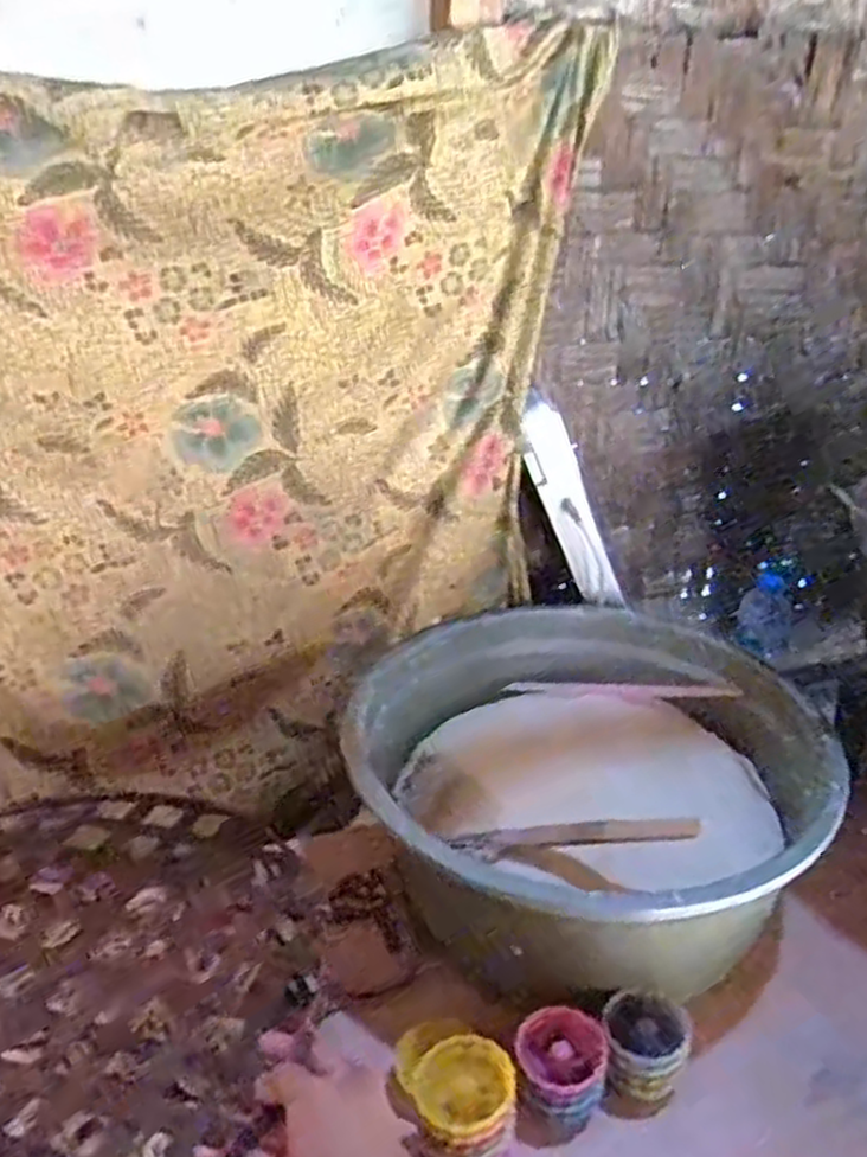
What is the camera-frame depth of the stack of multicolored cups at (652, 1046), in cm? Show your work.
Edges: (646, 992), (646, 1115)
Real span across the line of sight: about 8.8 cm
Span in the image = 1115 - 992 = 123 px
Focal length: about 900 px
Distance from the camera = focal length * real span / span in the image = 900 * 8.8 / 123 = 64.4 cm
